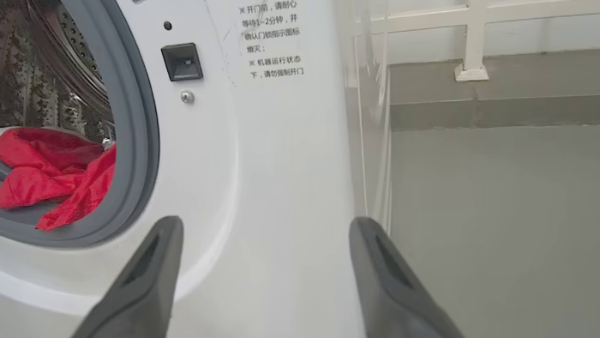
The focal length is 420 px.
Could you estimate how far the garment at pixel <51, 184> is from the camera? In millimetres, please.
Approximately 380 millimetres.

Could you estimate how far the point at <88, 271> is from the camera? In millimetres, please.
Approximately 372 millimetres.

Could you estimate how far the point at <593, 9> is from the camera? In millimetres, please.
Approximately 832 millimetres.

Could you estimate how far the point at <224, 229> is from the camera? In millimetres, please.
Approximately 279 millimetres.

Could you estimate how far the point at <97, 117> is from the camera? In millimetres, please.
Approximately 587 millimetres.

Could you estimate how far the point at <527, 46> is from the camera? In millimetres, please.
Approximately 975 millimetres.

